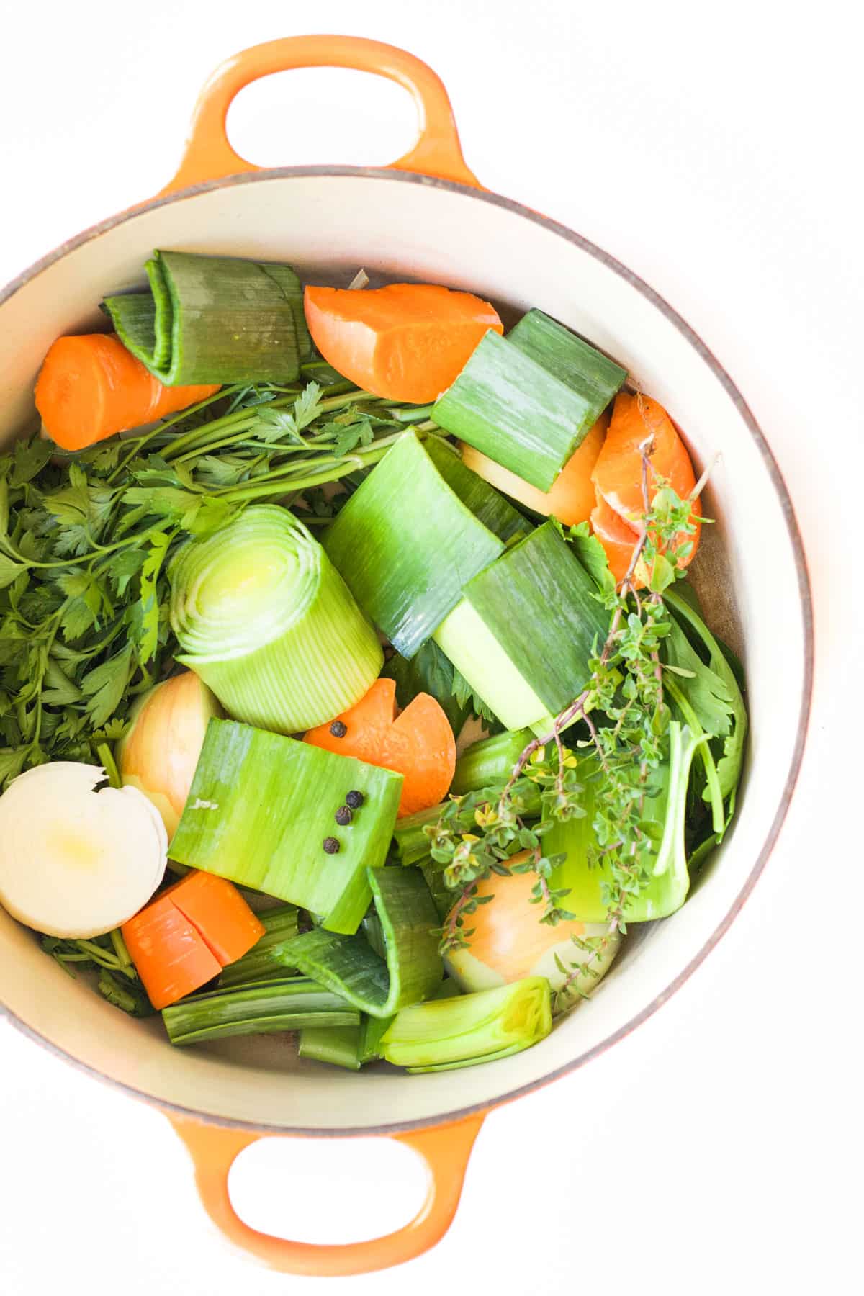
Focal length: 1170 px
Q1. What is the maximum extent of the herb bundle near (604,748), in cm?
A1. 14.8 centimeters.

Q2. Checking: how far is the leek near (288,821) from my camera right now, in cm?
A2. 34.9 centimeters.

Q3. Would a ruler show the leek near (288,821) as wider than 2 centimeters? Return a boolean.
A3. True

Q4. Is the chopped vegetable near (271,623) small enough across to fit a 11 centimeters opening? Return a boolean.
A4. True

Q5. Measure the width of the orange carrot piece near (399,336) from the image. Give it in cm.
A5. 3.3 centimeters.

